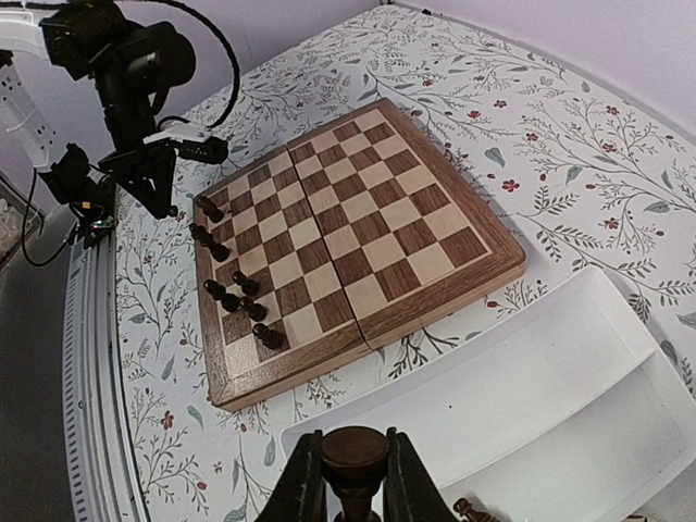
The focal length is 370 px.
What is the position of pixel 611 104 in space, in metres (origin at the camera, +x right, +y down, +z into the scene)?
(0.325, -0.190, 0.353)

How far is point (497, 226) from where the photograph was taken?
0.291 meters

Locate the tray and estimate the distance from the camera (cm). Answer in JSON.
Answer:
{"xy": [544, 369], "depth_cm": 23.8}

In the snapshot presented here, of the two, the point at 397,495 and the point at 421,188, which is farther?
the point at 421,188

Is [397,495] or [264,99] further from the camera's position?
[264,99]

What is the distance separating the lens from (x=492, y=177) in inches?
13.80

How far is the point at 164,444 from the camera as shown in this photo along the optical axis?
0.301 metres

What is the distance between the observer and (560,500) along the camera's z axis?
0.603 ft

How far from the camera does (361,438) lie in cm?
8.3

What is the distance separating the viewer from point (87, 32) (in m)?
0.259

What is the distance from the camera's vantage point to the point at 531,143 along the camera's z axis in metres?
0.360

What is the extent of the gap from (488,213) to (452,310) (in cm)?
9.0

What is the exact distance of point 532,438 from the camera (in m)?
0.212

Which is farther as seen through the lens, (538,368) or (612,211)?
(612,211)

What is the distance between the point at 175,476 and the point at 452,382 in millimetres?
265

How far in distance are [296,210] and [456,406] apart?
241 mm

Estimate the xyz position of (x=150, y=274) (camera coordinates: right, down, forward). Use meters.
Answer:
(-0.262, 0.021, 0.441)

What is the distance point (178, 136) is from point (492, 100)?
0.378 metres
